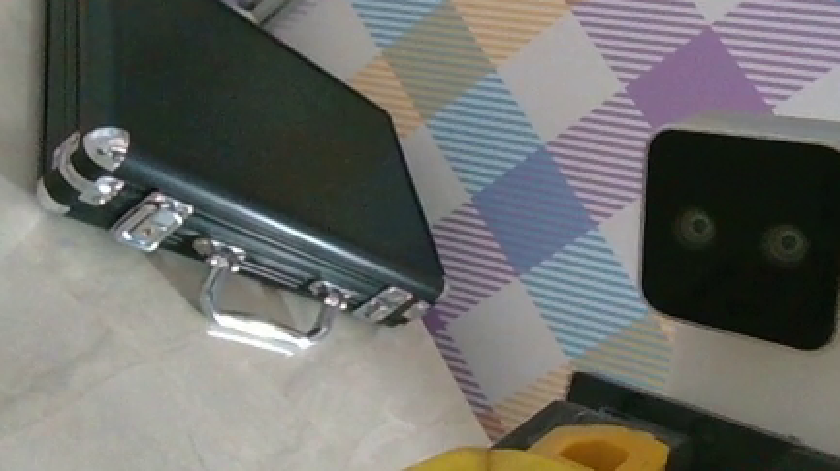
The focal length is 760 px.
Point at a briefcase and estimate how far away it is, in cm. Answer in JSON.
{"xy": [202, 144], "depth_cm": 43.4}
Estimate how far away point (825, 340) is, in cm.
14.3
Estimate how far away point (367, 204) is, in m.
0.560
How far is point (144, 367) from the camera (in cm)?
39.4
